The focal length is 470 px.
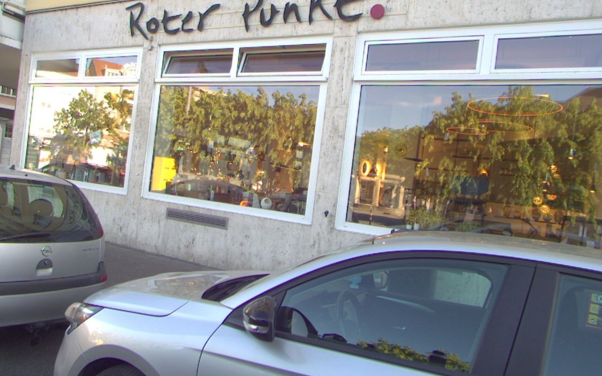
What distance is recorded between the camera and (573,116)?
12534 millimetres

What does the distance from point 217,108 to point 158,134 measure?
595 centimetres

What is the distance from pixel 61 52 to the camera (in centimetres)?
914

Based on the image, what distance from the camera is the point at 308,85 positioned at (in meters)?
6.81

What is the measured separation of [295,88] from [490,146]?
1013 centimetres

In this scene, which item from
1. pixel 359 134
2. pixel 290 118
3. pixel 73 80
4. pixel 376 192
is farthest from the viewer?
pixel 376 192

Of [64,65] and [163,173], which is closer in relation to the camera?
[163,173]

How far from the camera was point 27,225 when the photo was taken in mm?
3352

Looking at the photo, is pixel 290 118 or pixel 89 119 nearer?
pixel 89 119

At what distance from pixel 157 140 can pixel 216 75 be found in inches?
62.7

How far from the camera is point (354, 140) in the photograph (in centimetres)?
649

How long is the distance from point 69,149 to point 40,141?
0.60m

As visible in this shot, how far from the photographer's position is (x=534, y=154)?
1534cm

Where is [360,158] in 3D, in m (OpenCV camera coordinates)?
(0.83, -0.41, 6.85)

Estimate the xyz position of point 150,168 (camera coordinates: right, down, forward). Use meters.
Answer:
(-2.61, -0.33, 7.94)

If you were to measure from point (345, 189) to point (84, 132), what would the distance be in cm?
747

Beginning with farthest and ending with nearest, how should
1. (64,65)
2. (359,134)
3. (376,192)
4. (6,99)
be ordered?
(6,99) > (376,192) > (64,65) > (359,134)

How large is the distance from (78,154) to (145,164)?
2047mm

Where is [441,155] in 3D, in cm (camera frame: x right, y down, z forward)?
(554, -126, 1935)

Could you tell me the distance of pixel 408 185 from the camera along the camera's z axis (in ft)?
37.9

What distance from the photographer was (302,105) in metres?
11.7

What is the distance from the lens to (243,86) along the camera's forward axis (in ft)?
23.8

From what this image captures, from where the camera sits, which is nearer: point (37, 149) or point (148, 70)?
point (148, 70)
